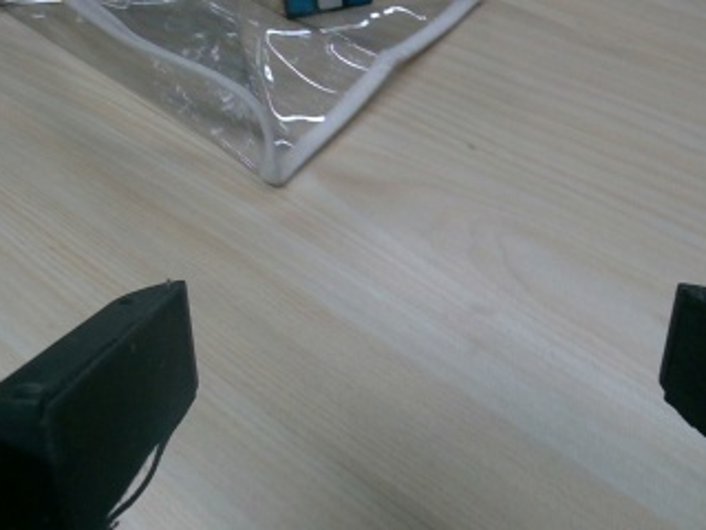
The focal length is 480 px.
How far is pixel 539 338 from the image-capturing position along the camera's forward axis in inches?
7.01

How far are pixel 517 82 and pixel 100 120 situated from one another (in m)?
0.22

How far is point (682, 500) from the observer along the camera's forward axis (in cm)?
14.7

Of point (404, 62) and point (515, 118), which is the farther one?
point (404, 62)

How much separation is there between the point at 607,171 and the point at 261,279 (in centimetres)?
16.7

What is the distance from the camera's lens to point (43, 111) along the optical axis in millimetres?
262

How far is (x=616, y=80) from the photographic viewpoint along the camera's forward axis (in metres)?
0.25

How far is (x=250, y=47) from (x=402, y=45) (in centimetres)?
8.7

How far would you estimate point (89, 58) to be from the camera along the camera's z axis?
0.28 meters

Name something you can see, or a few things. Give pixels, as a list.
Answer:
- cube [318, 5]

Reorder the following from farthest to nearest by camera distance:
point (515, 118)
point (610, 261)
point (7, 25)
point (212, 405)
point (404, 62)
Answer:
point (7, 25) > point (404, 62) > point (515, 118) > point (610, 261) > point (212, 405)

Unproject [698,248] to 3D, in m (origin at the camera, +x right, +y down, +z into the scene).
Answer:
(0.148, -0.007, 0.195)

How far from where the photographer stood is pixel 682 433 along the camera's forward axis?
157 mm

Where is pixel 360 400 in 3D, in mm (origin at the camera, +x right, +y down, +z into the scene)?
(3, 48, 170)

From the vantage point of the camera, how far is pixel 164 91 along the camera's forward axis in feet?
0.86

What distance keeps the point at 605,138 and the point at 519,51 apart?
7.8 cm

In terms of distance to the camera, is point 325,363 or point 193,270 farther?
point 193,270

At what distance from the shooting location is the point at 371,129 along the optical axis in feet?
0.79
